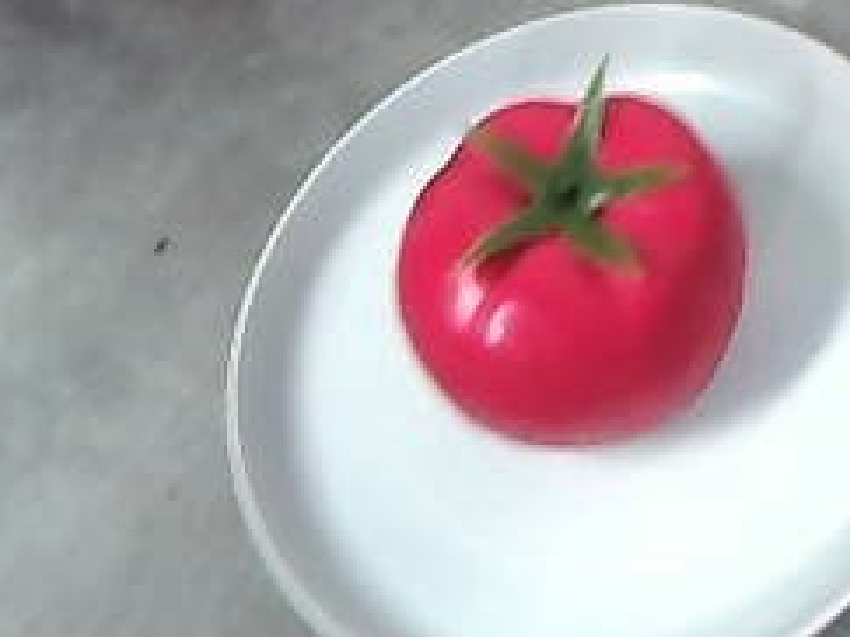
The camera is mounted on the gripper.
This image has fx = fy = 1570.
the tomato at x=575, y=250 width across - 7.8 centimetres.
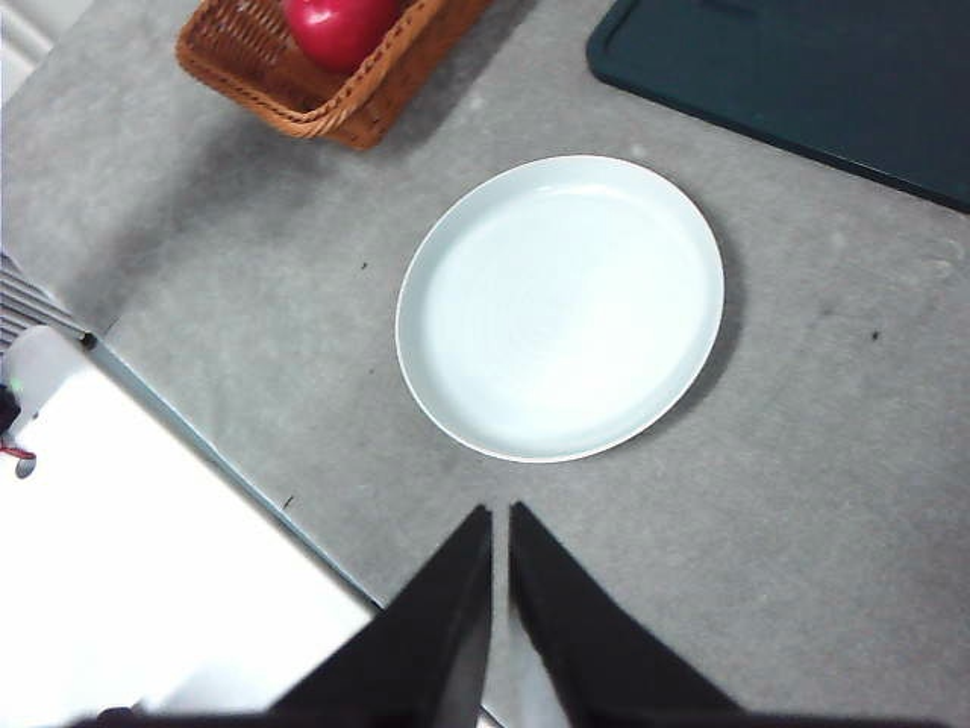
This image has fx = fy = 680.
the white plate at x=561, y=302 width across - 18.4 centimetres.
